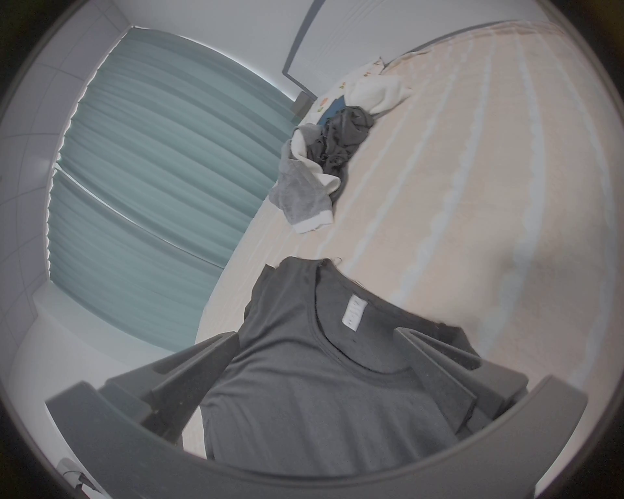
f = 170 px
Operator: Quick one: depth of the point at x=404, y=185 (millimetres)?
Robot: 187 millimetres
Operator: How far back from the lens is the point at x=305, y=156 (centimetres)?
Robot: 29.8 centimetres
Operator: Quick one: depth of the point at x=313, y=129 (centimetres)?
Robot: 32.7 centimetres
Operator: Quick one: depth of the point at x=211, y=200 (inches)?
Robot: 52.7 inches
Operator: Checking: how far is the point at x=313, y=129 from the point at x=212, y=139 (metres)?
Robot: 1.354 metres
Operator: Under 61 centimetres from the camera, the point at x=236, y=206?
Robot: No
